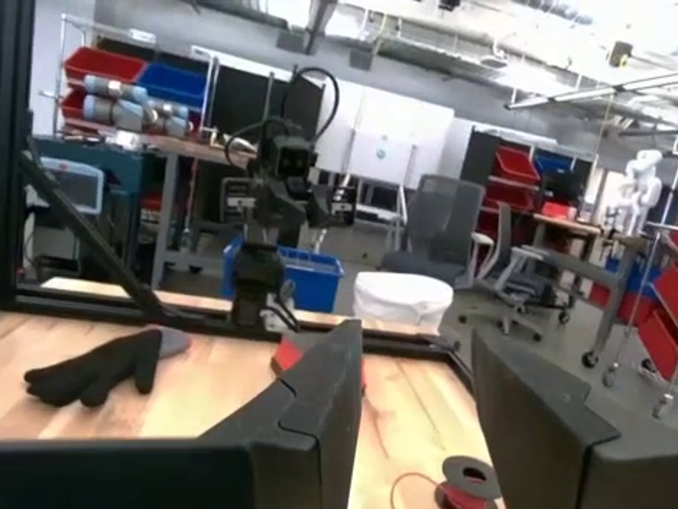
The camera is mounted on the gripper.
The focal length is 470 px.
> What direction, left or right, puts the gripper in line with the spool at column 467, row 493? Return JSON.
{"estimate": "right"}
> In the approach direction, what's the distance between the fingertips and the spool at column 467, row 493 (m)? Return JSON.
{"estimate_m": 0.24}
